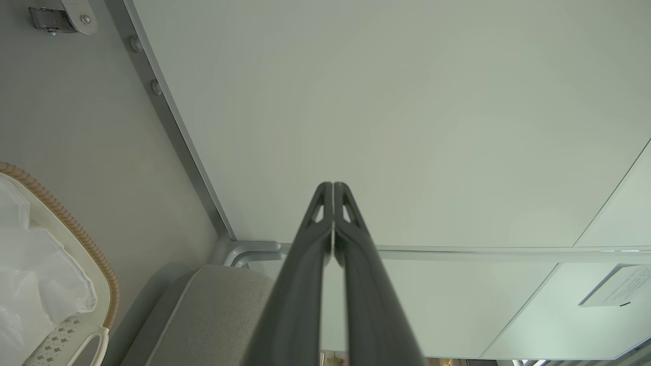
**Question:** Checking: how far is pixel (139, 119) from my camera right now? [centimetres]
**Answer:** 58.0 cm

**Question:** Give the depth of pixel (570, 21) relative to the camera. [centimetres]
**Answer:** 40.5 cm

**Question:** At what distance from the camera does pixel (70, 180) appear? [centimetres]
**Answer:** 43.0 cm

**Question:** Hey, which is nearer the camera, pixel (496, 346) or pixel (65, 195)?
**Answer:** pixel (65, 195)

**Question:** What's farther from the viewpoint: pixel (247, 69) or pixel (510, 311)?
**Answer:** pixel (510, 311)

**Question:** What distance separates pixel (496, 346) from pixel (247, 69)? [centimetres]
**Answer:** 150.5 cm

